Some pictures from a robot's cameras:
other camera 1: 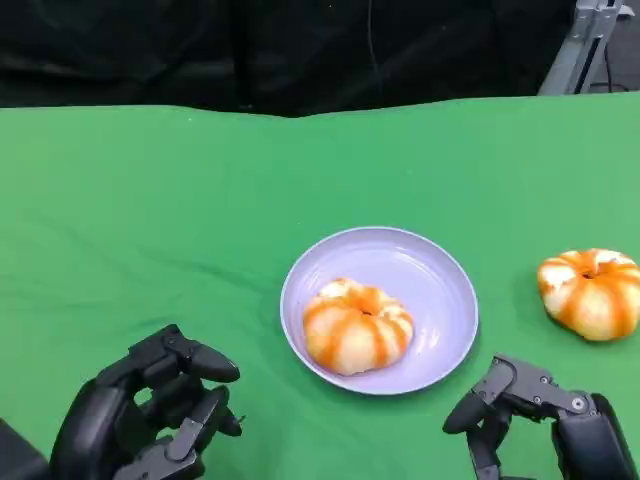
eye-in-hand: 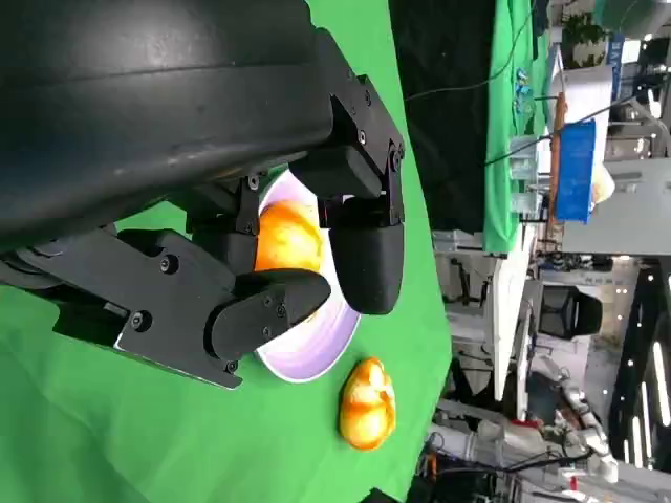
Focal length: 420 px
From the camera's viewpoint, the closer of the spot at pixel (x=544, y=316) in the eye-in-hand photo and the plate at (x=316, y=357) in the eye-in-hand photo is the plate at (x=316, y=357) in the eye-in-hand photo.
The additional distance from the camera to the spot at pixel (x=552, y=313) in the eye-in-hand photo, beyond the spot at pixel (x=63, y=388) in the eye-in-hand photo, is 2.43 m.
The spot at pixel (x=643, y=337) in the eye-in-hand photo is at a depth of 3.72 m.
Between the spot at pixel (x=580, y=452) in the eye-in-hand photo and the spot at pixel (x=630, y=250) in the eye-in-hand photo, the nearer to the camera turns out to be the spot at pixel (x=630, y=250) in the eye-in-hand photo.
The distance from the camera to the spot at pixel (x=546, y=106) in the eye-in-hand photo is 1.29 m.
